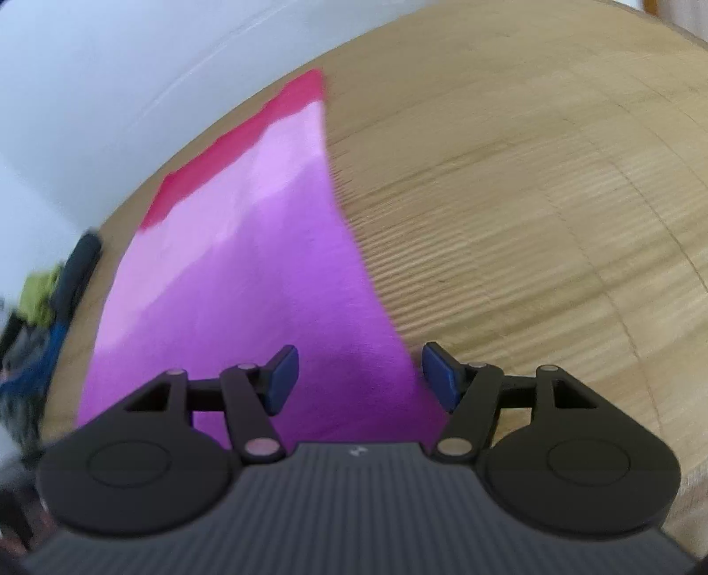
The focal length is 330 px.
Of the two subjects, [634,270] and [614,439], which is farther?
[634,270]

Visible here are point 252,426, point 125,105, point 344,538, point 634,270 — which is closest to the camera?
point 344,538

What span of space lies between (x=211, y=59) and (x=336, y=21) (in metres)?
0.282

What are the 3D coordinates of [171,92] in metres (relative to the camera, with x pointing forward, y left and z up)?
(0.561, 0.445, 0.477)

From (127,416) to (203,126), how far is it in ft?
2.626

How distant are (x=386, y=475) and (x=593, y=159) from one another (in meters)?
0.242

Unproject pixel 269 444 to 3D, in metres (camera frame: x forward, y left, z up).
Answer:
(0.062, 0.019, -0.031)

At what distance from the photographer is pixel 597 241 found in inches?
6.09

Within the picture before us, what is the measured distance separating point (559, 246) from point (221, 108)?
753 mm

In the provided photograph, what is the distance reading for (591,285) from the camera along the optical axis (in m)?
0.147

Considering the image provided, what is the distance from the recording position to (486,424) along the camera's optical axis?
0.067 m

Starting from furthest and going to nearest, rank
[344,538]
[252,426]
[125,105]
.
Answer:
1. [125,105]
2. [252,426]
3. [344,538]

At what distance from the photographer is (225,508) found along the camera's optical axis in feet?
0.141

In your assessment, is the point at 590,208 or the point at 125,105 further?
the point at 125,105

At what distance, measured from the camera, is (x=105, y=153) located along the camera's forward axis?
0.634 m

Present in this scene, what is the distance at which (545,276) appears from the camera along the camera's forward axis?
161 millimetres

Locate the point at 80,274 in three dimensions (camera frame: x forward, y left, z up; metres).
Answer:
(0.558, 0.656, 0.052)

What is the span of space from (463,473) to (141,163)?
965mm

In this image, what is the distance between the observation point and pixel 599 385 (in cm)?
12.5

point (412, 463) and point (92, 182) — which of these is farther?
point (92, 182)

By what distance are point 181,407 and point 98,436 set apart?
2.4 cm

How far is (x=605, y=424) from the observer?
0.190ft

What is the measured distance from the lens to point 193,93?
577 mm
